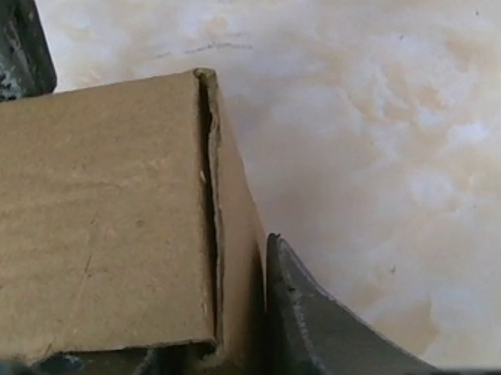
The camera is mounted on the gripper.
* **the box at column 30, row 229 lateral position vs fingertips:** Left: 3.2 cm.
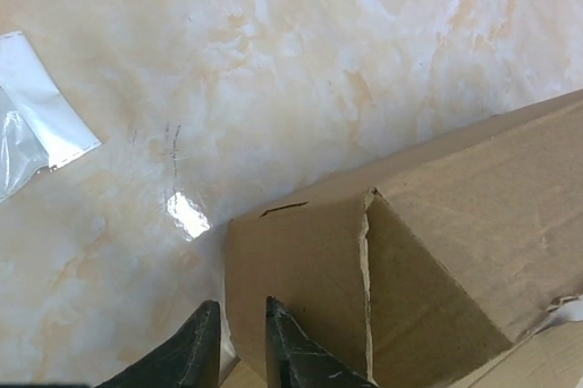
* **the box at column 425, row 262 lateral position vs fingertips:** Right: 4.4 cm.
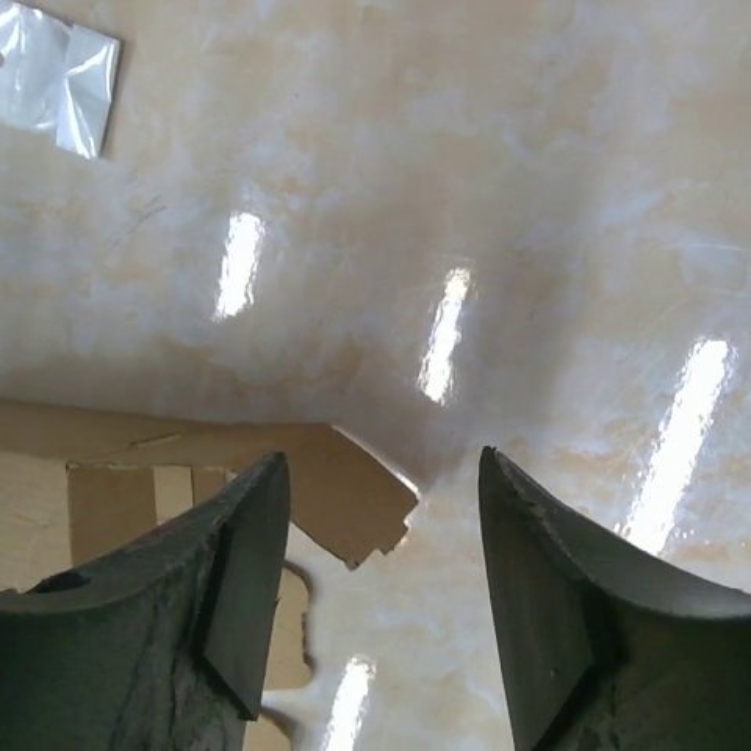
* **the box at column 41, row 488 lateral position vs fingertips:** Left: 11.4 cm.
